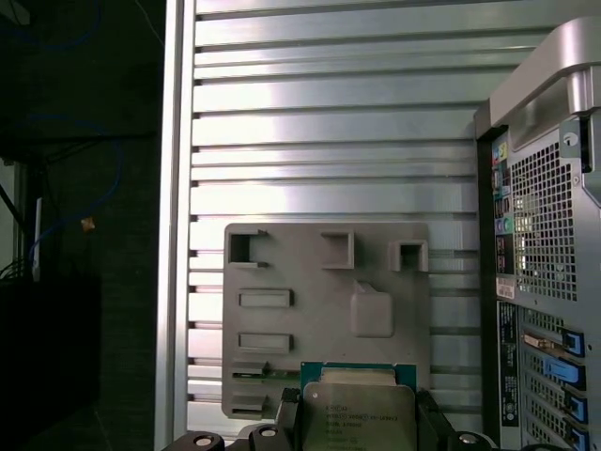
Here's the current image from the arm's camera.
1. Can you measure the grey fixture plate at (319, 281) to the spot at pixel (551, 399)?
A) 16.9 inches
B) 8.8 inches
B
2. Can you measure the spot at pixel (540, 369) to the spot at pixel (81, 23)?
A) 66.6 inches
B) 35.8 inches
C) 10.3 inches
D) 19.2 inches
A
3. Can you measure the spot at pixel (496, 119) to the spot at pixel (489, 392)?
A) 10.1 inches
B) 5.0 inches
A
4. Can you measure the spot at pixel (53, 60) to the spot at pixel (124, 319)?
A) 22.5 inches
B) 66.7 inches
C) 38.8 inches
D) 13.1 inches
C
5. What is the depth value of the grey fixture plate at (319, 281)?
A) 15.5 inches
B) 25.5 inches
A
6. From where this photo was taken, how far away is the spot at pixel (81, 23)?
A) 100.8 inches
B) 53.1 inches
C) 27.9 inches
B
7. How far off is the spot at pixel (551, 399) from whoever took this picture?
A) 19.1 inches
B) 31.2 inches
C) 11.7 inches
C
